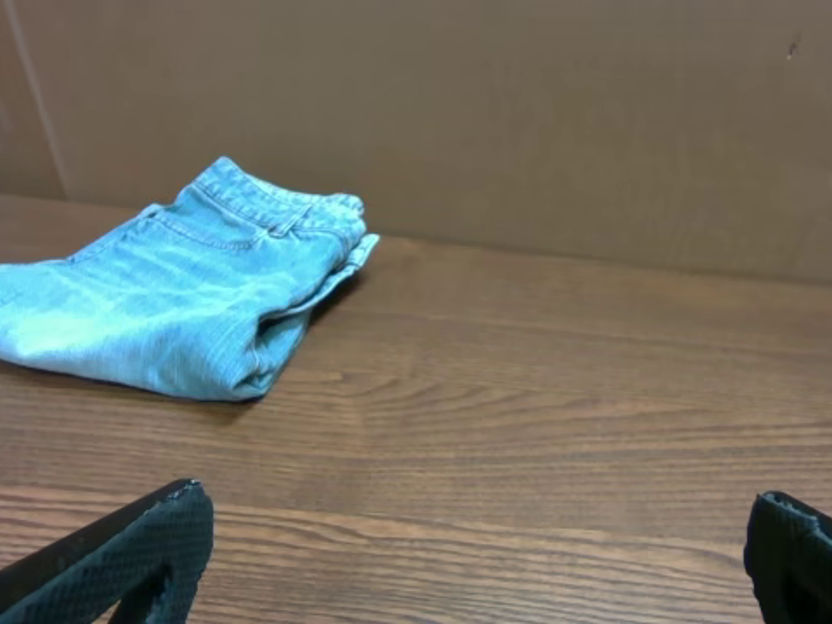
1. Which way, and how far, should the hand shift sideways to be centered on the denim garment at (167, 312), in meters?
0.213 meters to the left, approximately.
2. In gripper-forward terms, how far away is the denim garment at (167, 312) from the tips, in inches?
Something like 10.5 inches.
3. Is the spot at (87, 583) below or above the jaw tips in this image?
The spot at (87, 583) appears below the jaw tips in the image.
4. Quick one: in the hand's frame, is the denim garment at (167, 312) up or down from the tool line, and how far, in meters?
It's 0.093 meters down in the gripper's frame.
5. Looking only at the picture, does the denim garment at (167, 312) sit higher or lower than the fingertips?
The denim garment at (167, 312) is higher in the picture.
